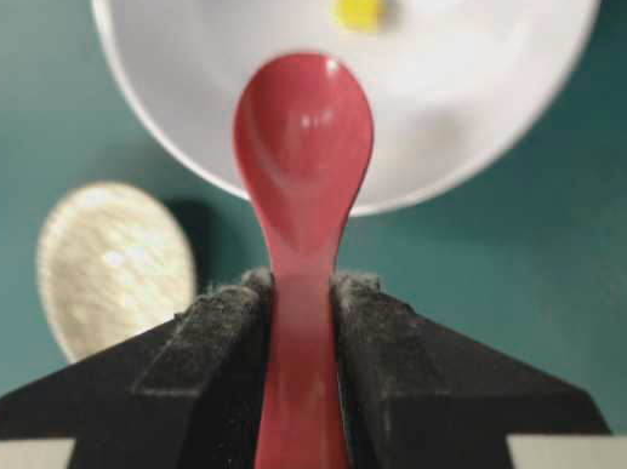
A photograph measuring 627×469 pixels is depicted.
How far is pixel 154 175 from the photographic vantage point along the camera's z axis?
1.068 ft

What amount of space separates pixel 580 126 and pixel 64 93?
206mm

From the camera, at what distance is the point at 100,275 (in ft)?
1.07

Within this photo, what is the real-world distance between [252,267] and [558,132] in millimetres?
129

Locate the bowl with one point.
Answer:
[149, 99]

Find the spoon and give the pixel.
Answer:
(302,161)

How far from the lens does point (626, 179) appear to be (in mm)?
289

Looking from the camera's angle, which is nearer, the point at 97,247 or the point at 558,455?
the point at 558,455

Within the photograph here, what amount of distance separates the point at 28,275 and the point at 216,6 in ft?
0.48

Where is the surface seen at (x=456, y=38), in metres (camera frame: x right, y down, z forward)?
(0.051, -0.070, 0.284)

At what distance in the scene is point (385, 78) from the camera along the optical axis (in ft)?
0.96

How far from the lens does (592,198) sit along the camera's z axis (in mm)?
292

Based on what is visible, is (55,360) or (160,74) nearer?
(160,74)

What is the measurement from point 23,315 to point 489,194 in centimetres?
20.7

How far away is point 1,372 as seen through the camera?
352 mm

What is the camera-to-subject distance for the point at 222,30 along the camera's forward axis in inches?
11.29

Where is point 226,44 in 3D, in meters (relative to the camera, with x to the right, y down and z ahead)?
(-0.032, -0.069, 0.287)

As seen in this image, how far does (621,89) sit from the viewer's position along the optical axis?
0.29 meters

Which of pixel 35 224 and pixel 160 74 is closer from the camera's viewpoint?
pixel 160 74
